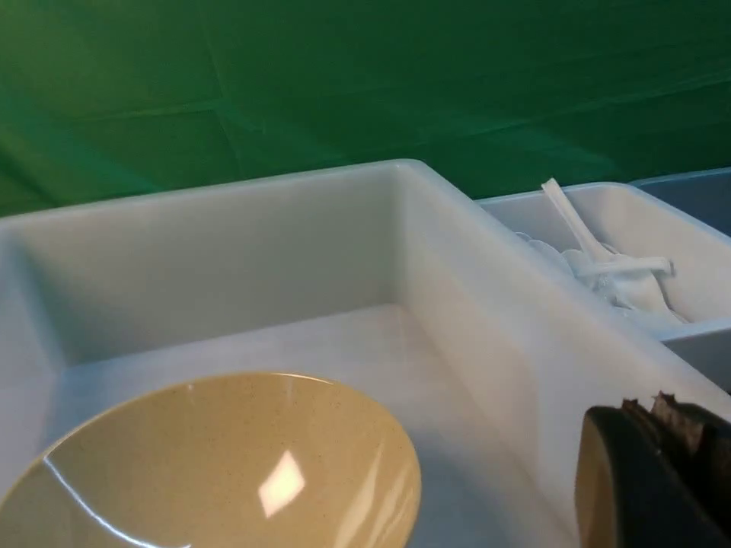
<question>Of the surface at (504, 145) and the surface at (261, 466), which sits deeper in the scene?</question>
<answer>The surface at (504, 145) is the farther one.</answer>
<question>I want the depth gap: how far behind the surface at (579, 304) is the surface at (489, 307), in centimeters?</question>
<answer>The surface at (489, 307) is farther by 10.6cm.</answer>
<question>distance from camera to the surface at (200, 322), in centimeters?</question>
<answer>That's 67.2cm.</answer>
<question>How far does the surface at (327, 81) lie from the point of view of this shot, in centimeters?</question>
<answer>Close to 67.7cm.</answer>
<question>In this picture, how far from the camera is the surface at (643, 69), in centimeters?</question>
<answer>72.0cm or so.</answer>
